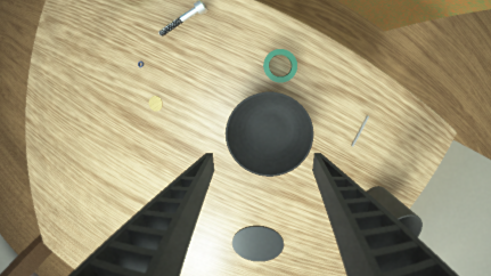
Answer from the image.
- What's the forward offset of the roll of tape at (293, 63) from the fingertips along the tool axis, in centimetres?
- roughly 21.1cm
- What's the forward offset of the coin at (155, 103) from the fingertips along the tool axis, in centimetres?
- roughly 23.2cm
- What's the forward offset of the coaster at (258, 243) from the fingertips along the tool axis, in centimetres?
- roughly 20.7cm
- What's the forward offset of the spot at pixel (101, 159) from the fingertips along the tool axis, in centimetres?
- roughly 23.2cm
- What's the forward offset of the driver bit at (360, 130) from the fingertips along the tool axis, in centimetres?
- roughly 21.6cm
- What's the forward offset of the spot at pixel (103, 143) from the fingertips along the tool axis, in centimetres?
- roughly 23.3cm
